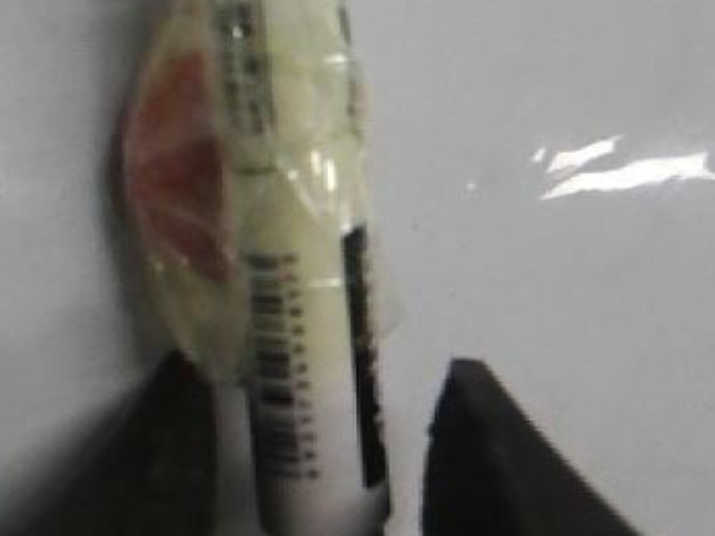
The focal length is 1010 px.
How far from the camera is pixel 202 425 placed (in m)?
0.101

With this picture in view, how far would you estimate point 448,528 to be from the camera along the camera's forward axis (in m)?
0.106

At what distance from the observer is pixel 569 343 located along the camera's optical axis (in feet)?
0.476

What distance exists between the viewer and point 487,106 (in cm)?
13.5

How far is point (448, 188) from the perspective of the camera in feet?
0.441

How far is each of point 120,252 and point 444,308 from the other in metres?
0.043

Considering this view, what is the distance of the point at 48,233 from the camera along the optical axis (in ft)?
0.378

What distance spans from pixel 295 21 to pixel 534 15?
46mm

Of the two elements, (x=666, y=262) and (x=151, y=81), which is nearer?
(x=151, y=81)

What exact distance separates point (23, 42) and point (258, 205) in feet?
0.108

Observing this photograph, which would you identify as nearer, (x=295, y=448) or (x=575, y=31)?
(x=295, y=448)

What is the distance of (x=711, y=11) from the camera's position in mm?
148

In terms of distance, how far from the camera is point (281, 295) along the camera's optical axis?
0.355ft

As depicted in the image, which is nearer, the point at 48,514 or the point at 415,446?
the point at 48,514

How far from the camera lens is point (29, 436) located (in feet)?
0.386

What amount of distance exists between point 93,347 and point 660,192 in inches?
3.25

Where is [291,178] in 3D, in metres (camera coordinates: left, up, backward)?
(0.007, 0.009, -0.106)

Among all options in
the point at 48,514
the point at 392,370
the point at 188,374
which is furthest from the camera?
the point at 392,370

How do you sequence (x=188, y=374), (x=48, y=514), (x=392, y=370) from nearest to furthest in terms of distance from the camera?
(x=48, y=514) < (x=188, y=374) < (x=392, y=370)

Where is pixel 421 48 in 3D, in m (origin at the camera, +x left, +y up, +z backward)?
(-0.008, 0.028, -0.130)

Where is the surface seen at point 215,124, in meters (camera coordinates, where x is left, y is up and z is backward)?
(0.015, 0.015, -0.108)

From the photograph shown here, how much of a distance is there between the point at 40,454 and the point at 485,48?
0.245 feet
